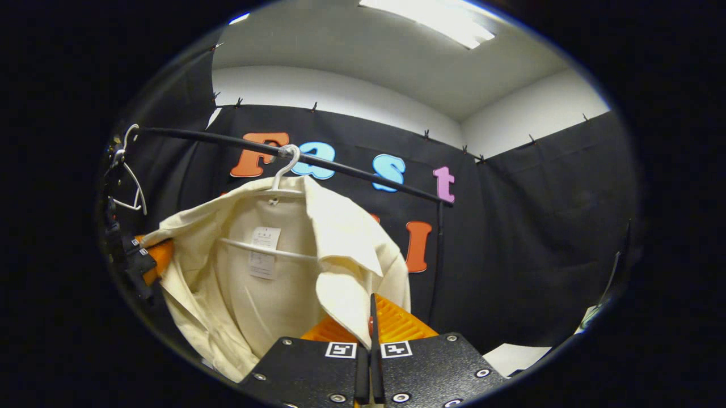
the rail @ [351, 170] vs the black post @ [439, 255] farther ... The black post.
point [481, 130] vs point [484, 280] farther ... Point [481, 130].
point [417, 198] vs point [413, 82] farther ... Point [413, 82].
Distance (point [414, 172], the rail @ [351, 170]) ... 0.76 metres.
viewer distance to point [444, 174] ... 1.09 metres.
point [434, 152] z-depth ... 1.14 metres.
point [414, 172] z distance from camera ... 1.03 metres.
